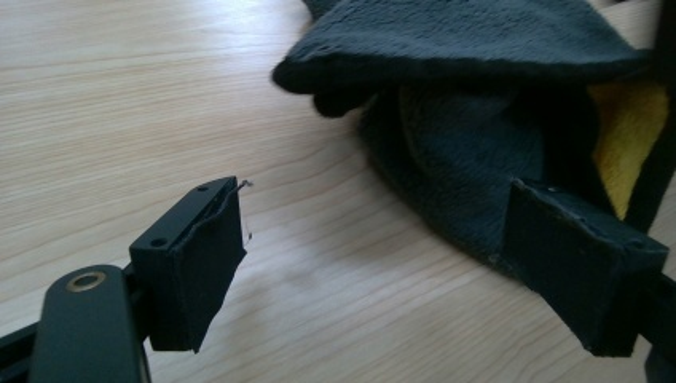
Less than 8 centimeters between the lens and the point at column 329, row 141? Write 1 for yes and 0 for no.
0
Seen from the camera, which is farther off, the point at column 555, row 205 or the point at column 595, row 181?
the point at column 595, row 181
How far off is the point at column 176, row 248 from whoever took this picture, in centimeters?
~7 centimeters
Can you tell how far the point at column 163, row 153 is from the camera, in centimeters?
~15 centimeters
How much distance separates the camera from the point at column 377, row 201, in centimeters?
~15 centimeters
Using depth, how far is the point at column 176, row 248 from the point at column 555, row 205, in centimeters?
~8 centimeters
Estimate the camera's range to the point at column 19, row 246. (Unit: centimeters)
~12 centimeters
